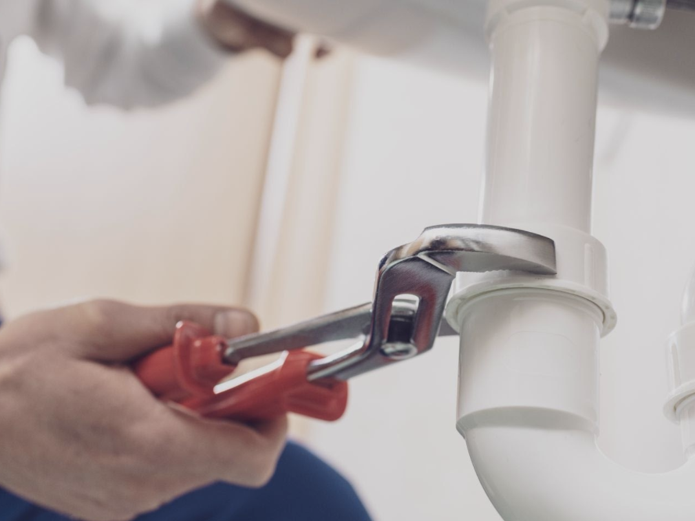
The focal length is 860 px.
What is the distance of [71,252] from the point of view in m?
1.09

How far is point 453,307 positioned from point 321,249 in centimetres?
72

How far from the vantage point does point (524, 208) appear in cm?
25

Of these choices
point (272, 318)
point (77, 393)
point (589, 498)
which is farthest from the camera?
point (272, 318)

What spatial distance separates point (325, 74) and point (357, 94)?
0.09 metres

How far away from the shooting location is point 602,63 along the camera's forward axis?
412 mm

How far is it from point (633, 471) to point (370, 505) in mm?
590

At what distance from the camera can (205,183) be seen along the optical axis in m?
1.13

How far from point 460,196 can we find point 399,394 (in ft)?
0.62

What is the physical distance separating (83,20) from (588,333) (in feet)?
2.04

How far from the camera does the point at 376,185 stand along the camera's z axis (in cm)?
92

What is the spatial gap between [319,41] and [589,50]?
1.17ft

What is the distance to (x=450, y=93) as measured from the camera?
2.88ft

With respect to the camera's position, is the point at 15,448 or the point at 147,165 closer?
the point at 15,448

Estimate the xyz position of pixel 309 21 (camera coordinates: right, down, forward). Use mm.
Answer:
(-20, -123, 438)

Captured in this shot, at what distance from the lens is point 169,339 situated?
15.1 inches

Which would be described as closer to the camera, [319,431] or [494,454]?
[494,454]

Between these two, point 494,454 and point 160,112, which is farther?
point 160,112

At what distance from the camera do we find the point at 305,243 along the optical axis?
3.28ft

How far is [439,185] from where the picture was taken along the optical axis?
2.69 ft

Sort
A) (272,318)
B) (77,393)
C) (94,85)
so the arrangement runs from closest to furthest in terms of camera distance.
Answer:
(77,393) → (94,85) → (272,318)

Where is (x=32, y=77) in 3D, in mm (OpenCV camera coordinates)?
(-432, -251, 1156)

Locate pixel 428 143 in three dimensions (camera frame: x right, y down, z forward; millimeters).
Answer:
(82, -118, 867)
